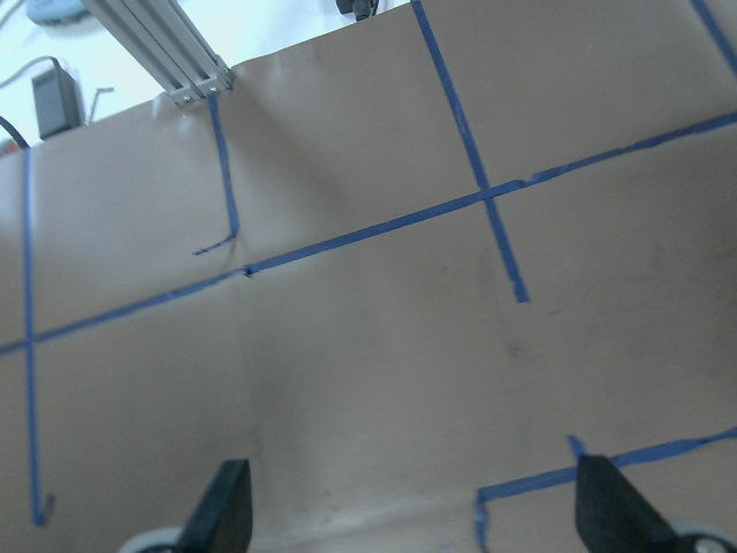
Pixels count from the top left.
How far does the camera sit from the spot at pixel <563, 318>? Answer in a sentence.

I'd estimate 435 mm.

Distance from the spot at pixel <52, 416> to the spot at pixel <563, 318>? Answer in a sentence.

It's about 490 mm.

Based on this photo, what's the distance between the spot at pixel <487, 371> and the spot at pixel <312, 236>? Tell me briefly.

203 mm or so.

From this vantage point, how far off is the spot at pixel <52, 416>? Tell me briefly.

526 mm from the camera.

